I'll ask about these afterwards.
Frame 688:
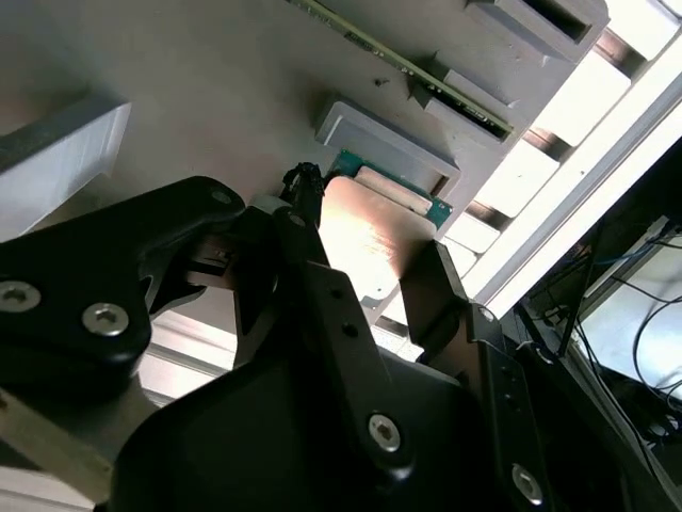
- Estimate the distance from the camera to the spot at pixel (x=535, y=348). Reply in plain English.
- The depth is 11.4 centimeters.
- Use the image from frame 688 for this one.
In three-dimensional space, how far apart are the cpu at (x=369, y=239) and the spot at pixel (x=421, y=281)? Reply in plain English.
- I get 2.4 centimeters.
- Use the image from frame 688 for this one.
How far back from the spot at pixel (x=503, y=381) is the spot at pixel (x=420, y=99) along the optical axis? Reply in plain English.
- About 5.7 centimeters.
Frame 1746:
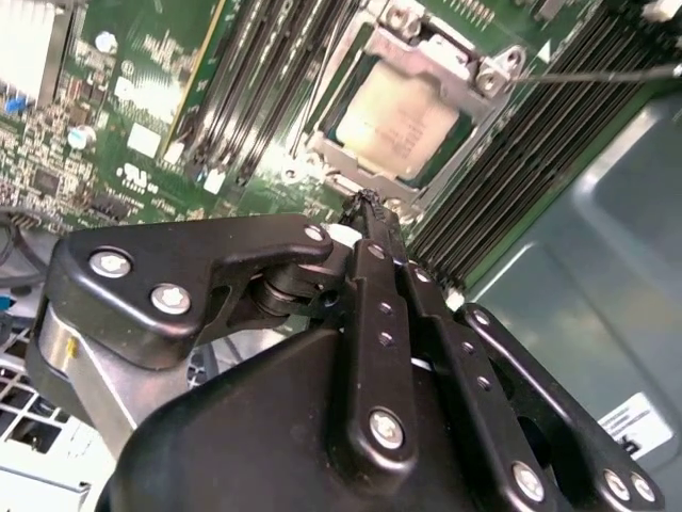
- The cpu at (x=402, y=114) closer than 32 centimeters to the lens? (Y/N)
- Y
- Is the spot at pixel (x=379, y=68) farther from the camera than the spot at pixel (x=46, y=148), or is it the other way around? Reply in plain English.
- That's the spot at pixel (x=46, y=148).
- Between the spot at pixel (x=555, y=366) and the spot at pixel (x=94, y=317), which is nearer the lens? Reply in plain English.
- That's the spot at pixel (x=94, y=317).
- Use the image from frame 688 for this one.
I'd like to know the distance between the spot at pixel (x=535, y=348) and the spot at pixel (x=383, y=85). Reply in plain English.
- Somewhere around 10.6 centimeters.
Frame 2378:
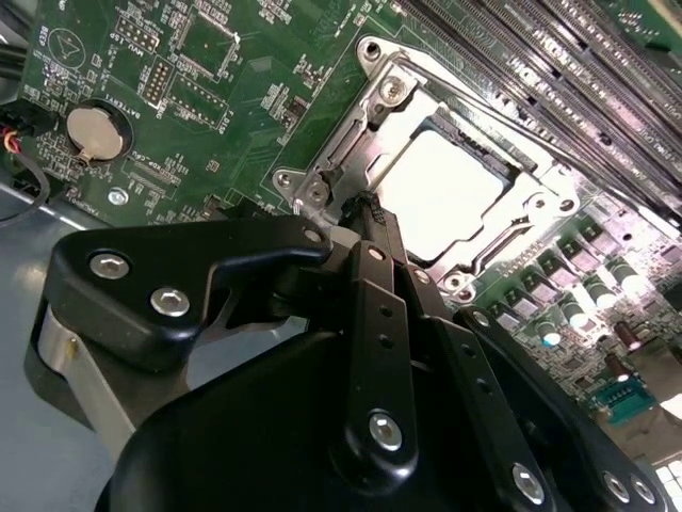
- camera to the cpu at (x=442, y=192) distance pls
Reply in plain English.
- Roughly 15.5 centimeters from the viewpoint.
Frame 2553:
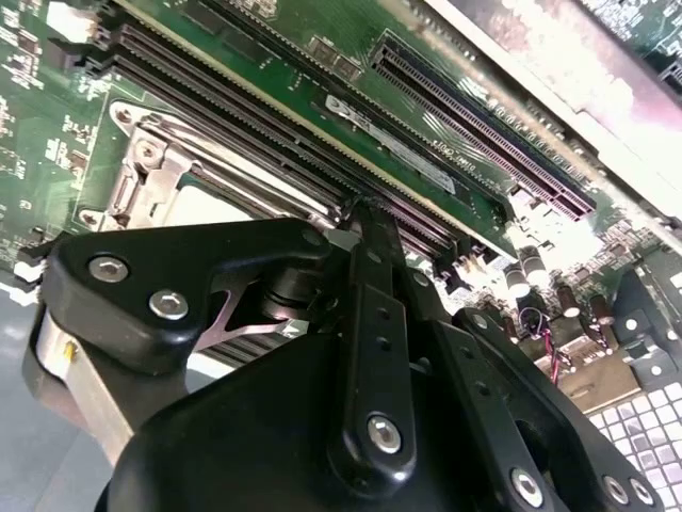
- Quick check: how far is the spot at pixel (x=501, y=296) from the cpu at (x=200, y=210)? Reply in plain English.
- Around 13.2 centimeters.
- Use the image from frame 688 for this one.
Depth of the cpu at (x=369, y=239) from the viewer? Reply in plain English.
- That's 15.3 centimeters.
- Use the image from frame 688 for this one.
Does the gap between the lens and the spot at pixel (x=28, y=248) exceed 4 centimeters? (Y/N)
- Y
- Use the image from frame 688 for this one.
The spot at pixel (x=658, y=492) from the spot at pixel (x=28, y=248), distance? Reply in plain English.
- About 12.9 centimeters.
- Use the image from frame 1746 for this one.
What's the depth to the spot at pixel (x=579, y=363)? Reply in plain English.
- Somewhere near 16.0 centimeters.
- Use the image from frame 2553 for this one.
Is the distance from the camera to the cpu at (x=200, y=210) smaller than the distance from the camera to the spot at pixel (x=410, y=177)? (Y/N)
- N
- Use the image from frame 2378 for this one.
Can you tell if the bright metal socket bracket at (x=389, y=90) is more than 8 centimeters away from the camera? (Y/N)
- Y
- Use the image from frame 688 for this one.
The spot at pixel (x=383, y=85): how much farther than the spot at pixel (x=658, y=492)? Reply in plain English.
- Looks like 7.4 centimeters.
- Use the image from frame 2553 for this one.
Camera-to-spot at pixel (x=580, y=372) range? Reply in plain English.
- Close to 18.7 centimeters.
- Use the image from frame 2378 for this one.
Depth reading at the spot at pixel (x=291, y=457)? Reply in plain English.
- I'd say 6.2 centimeters.
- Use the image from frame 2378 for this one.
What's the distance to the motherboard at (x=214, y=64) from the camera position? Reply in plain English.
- It's about 14.3 centimeters away.
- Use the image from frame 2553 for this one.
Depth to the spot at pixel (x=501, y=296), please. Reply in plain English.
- It's roughly 18.7 centimeters from the lens.
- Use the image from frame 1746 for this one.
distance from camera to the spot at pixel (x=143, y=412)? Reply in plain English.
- About 6.6 centimeters from the camera.
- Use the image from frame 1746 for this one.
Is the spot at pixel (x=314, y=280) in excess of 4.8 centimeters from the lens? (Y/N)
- Y
